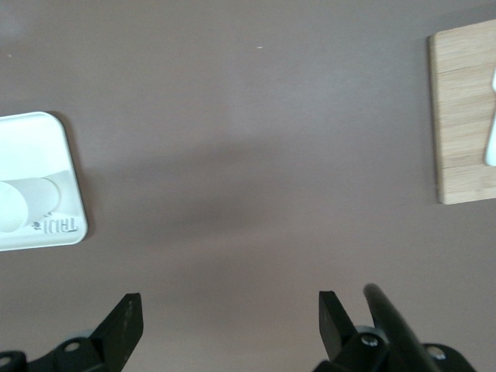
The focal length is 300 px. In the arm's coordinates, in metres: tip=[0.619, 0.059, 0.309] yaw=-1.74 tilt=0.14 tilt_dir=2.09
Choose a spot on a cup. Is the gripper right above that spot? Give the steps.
Cup: at (28, 198)
Going straight down, the gripper lands at: (261, 185)
Offset right in the image ≈ -0.336 m
Offset up in the image ≈ -0.008 m
Image right, in the arm's axes = (cos(yaw), sin(yaw)) = (cos(-1.74), sin(-1.74)) = (-0.168, -0.986)
Image up, in the arm's axes = (-sin(yaw), cos(yaw)) = (0.986, -0.168)
Move = offset right × image right + offset up × image up = -0.336 × (-0.168, -0.986) + (-0.008) × (0.986, -0.168) = (0.049, 0.333) m
New position = tip + move = (0.619, 0.059) + (0.049, 0.333) = (0.668, 0.392) m
Distance to move = √(0.049² + 0.333²) = 0.337 m
Lined up (within 0.02 m)? 0.337 ≥ 0.02, so no
